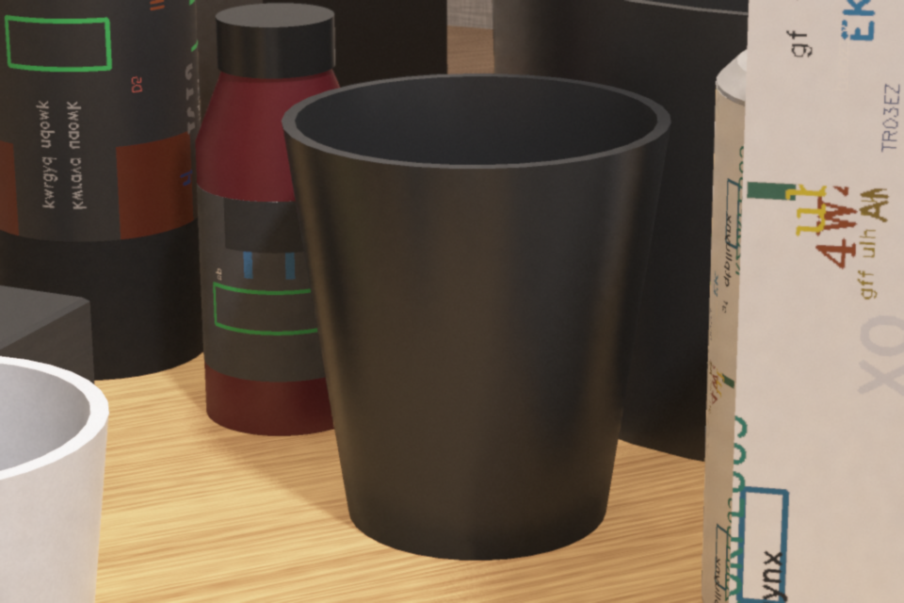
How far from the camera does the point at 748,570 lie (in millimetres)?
405

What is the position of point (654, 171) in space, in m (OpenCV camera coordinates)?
(0.045, -0.029, 0.536)

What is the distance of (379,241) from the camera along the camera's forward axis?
52.1 centimetres

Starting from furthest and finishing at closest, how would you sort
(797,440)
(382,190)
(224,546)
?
(224,546)
(382,190)
(797,440)

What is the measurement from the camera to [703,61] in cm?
57.2

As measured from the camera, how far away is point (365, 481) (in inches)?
21.86

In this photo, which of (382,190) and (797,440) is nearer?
(797,440)

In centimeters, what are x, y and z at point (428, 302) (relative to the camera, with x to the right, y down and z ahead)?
(-0.5, 0.0, 52.3)

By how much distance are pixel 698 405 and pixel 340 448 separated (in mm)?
96

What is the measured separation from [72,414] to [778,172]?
13.2 cm

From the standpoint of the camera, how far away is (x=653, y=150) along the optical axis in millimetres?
530

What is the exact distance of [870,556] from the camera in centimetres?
40.0

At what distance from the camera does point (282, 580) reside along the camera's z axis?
541mm

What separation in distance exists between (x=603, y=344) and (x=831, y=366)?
0.151 meters

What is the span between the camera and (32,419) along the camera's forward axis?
0.433 meters

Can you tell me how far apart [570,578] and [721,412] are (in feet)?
0.218

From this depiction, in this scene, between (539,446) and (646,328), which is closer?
(539,446)
